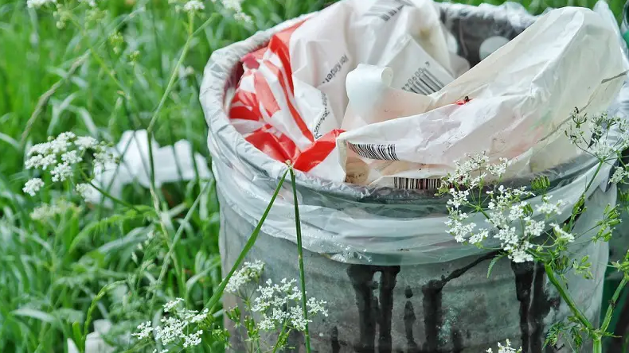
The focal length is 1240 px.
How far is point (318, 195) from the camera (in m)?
1.141
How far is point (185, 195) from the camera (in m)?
1.653
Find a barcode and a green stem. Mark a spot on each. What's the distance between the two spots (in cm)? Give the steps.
Barcode: at (416, 183), depth ≈ 113.7 cm
Green stem: at (160, 107), depth ≈ 129.6 cm
Gap in the image plane ≈ 26.2 cm
Depth gap = 129.6 − 113.7 = 15.9 cm
Distance = √(gap in the image plane² + depth gap²) = √(26.2² + 15.9²) = 30.6 cm
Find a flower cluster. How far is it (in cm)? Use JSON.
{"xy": [498, 210], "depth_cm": 110.1}
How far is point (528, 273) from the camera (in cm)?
116.1
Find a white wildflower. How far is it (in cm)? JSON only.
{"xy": [66, 156], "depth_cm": 122.9}
